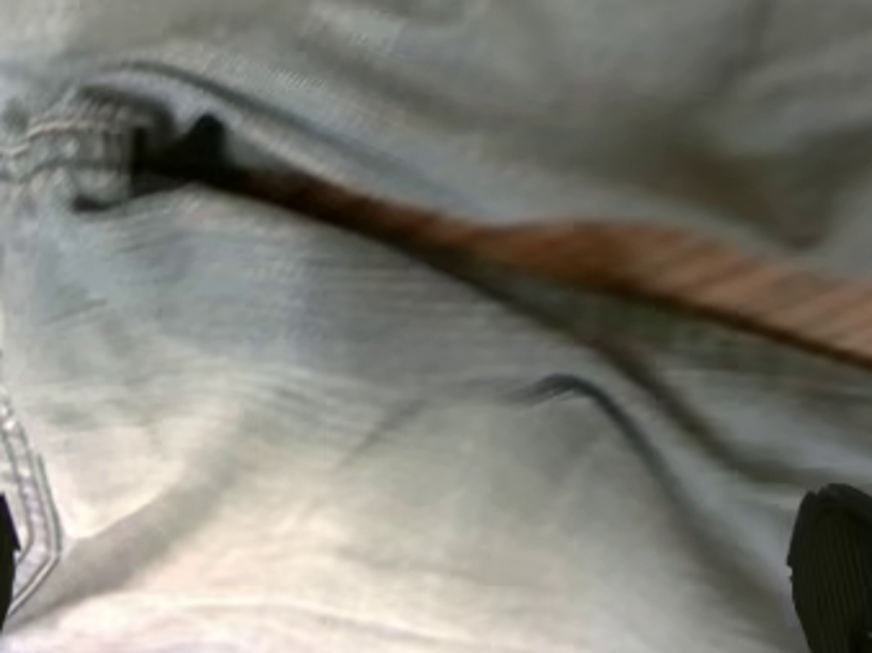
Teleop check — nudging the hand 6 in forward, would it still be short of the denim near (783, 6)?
No.
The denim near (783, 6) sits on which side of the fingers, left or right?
Right.
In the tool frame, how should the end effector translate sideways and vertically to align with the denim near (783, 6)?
Right: 3.1 in, up: 1.6 in.
